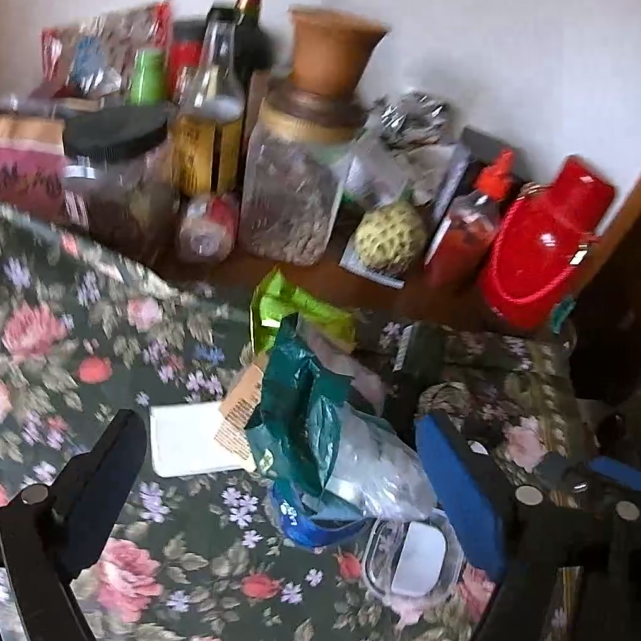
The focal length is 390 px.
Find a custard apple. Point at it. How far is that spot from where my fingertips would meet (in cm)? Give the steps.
Where the fingertips would meet: pixel (280, 413), depth: about 13.1 cm
Custard apple: pixel (391, 236), depth: about 36.7 cm
Forward = object depth - fingertip depth = 36.7 - 13.1 = 23.6 cm
Right of the fingertips: about 10.9 cm
Down from the fingertips: about -10.9 cm
Distance = sqrt(forward^2 + right^2 + down^2) = sqrt(23.6^2 + 10.9^2 + (-10.9)^2) = 28.2 cm
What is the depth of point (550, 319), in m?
0.409
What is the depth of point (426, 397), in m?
0.275
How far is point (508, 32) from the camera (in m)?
0.401
